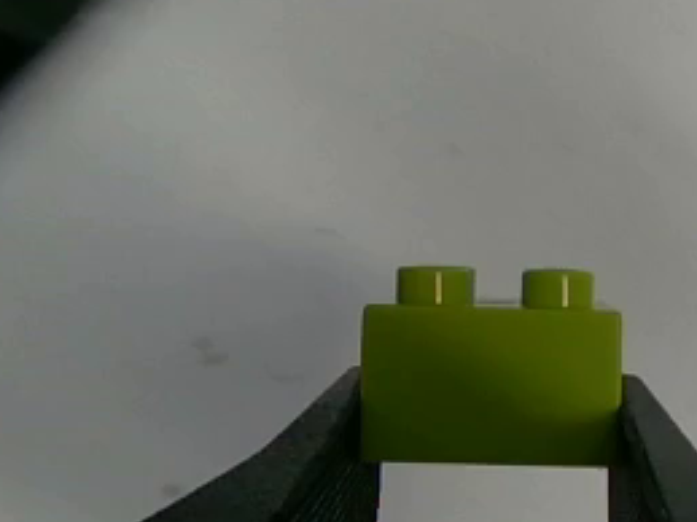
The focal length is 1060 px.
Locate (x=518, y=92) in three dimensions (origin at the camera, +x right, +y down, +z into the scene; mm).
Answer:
(46, -46, 283)

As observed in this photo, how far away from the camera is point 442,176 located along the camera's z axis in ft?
0.93

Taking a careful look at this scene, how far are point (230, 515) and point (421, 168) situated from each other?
0.19 metres

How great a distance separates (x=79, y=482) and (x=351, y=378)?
0.16 meters

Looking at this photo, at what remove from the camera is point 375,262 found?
287 mm

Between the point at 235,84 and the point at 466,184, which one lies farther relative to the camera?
the point at 466,184

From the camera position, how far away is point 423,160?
282mm

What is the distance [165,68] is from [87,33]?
0.02m

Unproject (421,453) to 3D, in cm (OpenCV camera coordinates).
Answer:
(0.9, 2.5, 13.5)

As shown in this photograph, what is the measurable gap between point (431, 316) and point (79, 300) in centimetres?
15.7

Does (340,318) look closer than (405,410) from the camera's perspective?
No

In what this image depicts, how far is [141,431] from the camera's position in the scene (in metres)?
0.28

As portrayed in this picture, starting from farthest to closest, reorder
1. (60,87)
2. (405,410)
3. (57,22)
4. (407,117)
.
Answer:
1. (407,117)
2. (60,87)
3. (57,22)
4. (405,410)

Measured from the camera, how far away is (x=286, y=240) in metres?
0.28

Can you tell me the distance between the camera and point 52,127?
26.0 centimetres

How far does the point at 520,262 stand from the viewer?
29.7 centimetres

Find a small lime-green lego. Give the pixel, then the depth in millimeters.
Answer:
(491,356), 133 millimeters

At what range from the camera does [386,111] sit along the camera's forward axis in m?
0.28
